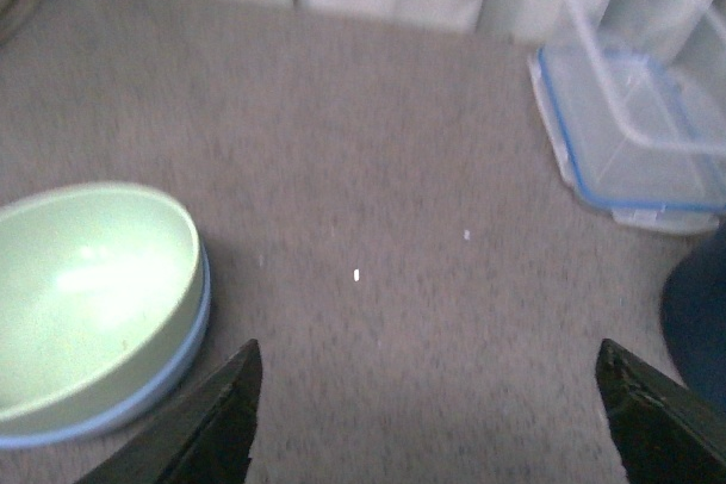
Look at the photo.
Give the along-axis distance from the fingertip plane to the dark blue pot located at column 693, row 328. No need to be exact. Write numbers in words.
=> one hundred forty-two millimetres
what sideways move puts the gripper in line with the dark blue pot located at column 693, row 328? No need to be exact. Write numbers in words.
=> one hundred seventy-six millimetres right
